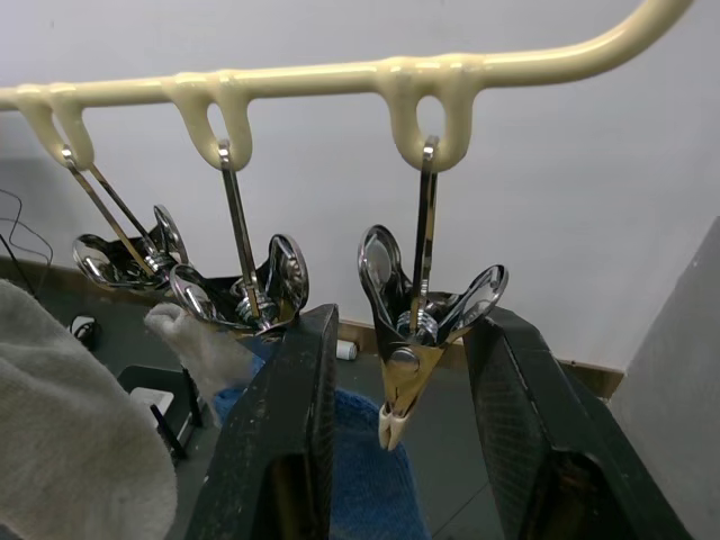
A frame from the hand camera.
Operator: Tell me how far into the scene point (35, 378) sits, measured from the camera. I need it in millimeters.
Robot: I'd estimate 134 mm.
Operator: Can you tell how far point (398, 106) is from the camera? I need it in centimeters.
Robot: Looks like 8.0 cm.
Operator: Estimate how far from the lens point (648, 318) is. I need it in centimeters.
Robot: Somewhere near 89.7 cm.
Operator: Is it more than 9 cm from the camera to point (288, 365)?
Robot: Nope
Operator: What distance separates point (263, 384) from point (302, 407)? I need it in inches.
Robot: 0.3 in or so.
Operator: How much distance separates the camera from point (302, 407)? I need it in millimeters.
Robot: 65 mm, roughly.
